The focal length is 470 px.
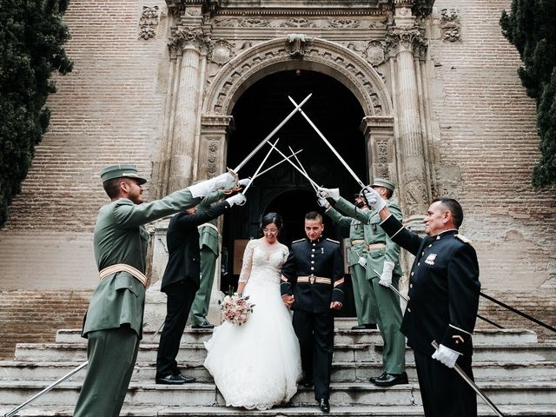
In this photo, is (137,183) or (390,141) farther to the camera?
(390,141)

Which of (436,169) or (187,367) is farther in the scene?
(436,169)

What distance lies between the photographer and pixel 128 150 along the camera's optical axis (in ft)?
33.7

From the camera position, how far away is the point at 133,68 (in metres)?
10.9

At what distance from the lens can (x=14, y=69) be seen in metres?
8.44

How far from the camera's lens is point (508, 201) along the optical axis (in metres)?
9.91

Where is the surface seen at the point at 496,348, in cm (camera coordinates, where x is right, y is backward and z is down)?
(281, -609, 181)

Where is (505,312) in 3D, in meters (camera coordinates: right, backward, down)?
(4.45, -9.26, 2.03)

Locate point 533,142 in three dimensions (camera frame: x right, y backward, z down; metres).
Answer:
(5.54, -10.24, -1.42)

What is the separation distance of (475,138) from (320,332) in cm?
737

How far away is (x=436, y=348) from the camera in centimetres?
313

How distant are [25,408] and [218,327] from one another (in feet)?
6.53

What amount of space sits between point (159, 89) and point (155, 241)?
3.81 meters

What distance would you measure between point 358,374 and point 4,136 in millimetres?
7202

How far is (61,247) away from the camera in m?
9.70

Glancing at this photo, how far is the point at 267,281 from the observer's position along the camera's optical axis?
5.12 m

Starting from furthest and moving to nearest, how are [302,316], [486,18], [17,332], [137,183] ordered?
[486,18] > [17,332] > [302,316] > [137,183]

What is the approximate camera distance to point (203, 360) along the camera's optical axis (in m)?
5.61

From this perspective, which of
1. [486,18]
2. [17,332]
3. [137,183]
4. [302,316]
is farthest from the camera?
[486,18]

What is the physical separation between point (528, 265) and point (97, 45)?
35.0 ft

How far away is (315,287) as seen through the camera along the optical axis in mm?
4734

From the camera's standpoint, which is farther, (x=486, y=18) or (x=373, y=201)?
(x=486, y=18)

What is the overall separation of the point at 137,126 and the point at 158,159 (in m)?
0.97
